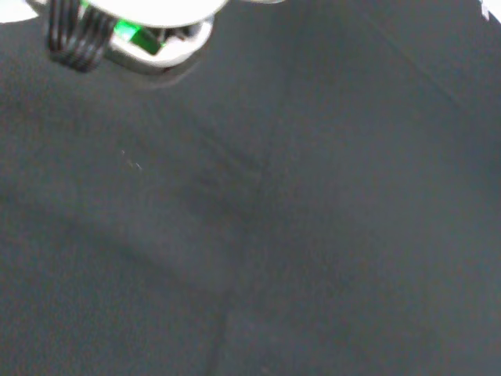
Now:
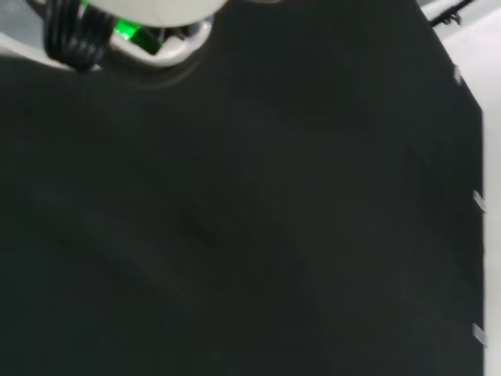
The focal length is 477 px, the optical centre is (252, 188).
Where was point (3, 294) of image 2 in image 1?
[17, 293]
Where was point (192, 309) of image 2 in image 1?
[220, 286]
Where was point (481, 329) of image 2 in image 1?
out of view
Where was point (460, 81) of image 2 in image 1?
[487, 16]
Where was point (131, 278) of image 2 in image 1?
[151, 262]
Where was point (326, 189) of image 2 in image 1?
[351, 148]
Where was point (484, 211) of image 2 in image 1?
out of view
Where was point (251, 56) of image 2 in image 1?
[246, 23]
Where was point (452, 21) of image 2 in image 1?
out of view
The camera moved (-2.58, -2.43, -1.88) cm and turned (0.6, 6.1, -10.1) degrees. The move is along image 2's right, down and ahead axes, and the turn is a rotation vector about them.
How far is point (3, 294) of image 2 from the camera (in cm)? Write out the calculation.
Match in image 1: (17, 293)
Lens distortion: small
Without the rotation = (17, 293) rotated by (-0.6, -6.1, 10.1) degrees = (-67, 255)
Disparity in x = -67 − 3 = -70 px
Pixels from centre = -67 − 252 = -319 px
Depth = (focal length × move right − pixels from centre × move ahead) ÷ disparity = (477 × (-2.58) − (-319) × (-1.88)) ÷ (-70) = (-1230.66 − 599.72) ÷ (-70) = -1830.38 ÷ (-70) = 26.1 cm
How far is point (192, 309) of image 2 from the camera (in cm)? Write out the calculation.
Match in image 1: (220, 286)
Lens distortion: small
Without the rotation = (220, 286) rotated by (-0.6, -6.1, 10.1) degrees = (151, 281)
Disparity in x = 151 − 192 = -41 px
Pixels from centre = 151 − 252 = -101 px
Depth = (focal length × move right − pixels from centre × move ahead) ÷ disparity = (477 × (-2.58) − (-101) × (-1.88)) ÷ (-41) = (-1230.66 − 189.88) ÷ (-41) = -1420.54 ÷ (-41) = 34.6 cm
